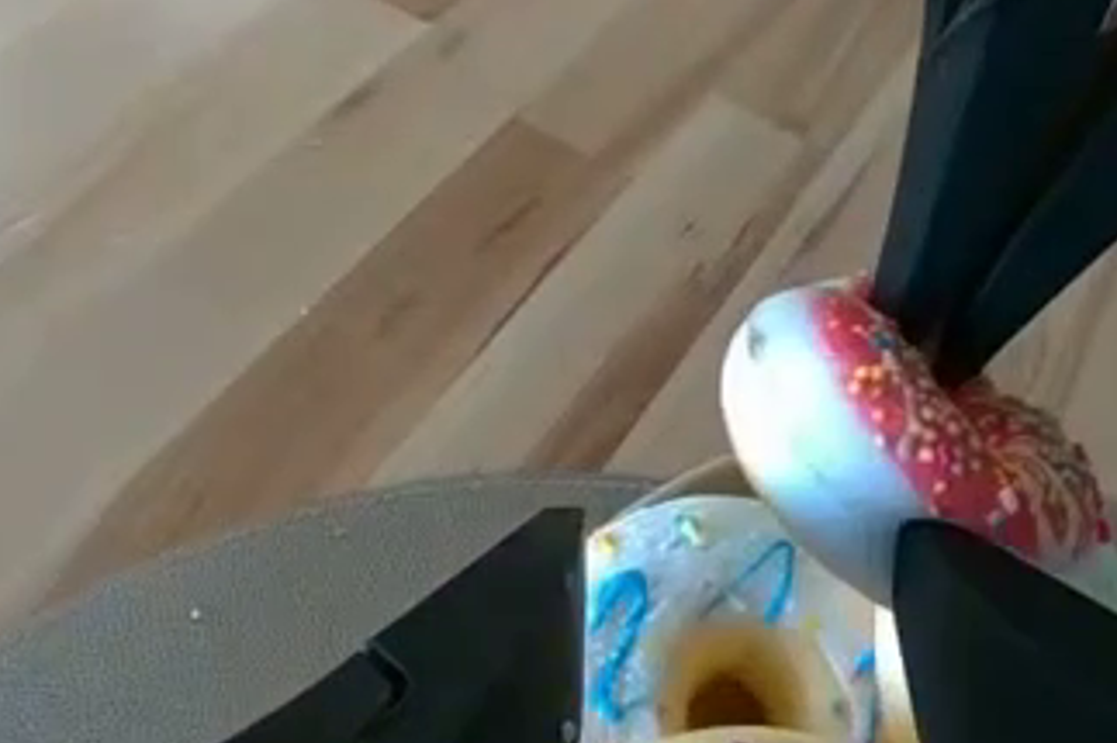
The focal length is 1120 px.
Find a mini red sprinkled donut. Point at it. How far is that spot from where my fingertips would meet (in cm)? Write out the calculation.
Where the fingertips would meet: pixel (765, 573), depth ≈ 11.0 cm
Mini red sprinkled donut: pixel (873, 450), depth ≈ 10.7 cm
Ahead = object depth - fingertip depth = 10.7 - 11.0 = -0.3 cm
Right of the fingertips ≈ 1.0 cm
Down from the fingertips ≈ -1.2 cm
Distance = √(ahead² + right² + down²) = √((-0.3)² + 1.0² + (-1.2)²) = 1.6 cm
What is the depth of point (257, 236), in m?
0.30
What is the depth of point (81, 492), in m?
0.25
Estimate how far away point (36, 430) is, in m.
0.26
